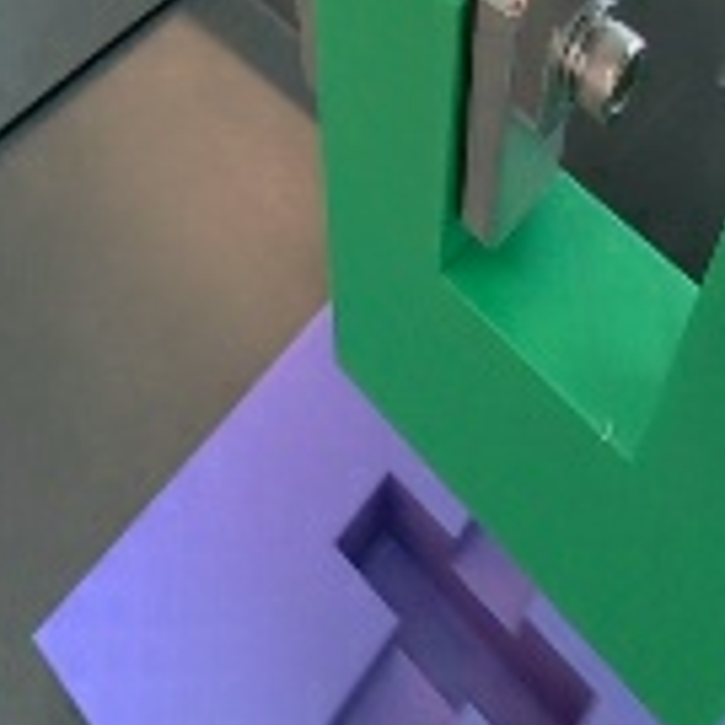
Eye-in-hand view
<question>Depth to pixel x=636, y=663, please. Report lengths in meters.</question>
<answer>about 0.164 m</answer>
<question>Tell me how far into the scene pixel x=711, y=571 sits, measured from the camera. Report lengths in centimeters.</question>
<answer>about 13.2 cm</answer>
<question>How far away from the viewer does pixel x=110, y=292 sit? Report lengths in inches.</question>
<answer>about 17.6 in</answer>
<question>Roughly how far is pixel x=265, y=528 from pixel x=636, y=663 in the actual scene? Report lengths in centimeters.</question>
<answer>about 19.7 cm</answer>
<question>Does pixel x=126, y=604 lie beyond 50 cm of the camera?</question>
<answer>nope</answer>
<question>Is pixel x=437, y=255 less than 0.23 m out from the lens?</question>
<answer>yep</answer>
